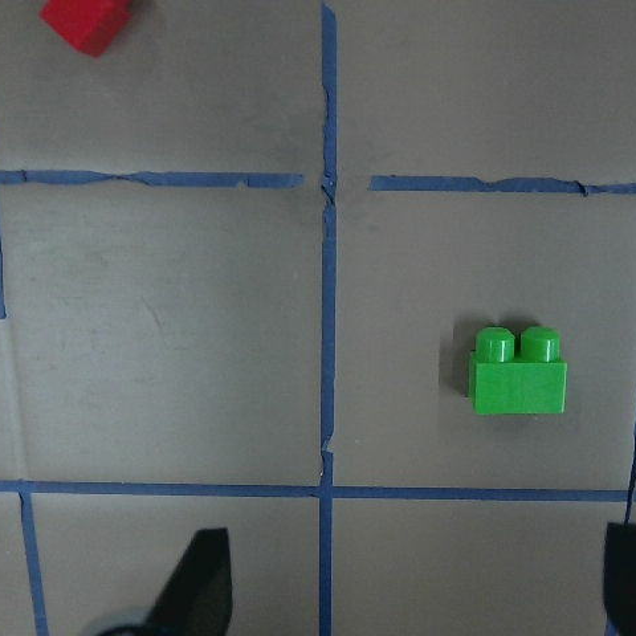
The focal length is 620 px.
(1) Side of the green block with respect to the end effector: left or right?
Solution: right
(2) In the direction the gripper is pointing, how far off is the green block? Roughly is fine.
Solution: 0.27 metres
